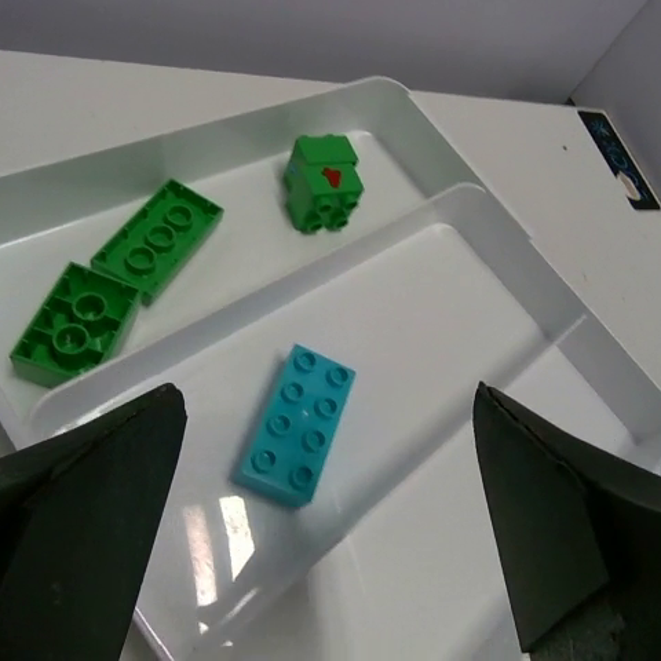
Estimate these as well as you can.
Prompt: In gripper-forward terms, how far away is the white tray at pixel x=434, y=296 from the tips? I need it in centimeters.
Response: About 13.4 centimetres.

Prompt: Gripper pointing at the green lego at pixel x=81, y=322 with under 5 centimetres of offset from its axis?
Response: No.

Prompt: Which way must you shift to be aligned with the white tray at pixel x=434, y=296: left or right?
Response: Hmm, right.

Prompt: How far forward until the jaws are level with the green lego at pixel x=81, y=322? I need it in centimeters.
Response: That'd be 5.9 centimetres.

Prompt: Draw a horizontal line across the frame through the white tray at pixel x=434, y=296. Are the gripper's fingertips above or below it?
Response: The gripper's fingertips appear below the white tray at pixel x=434, y=296 in the frame.

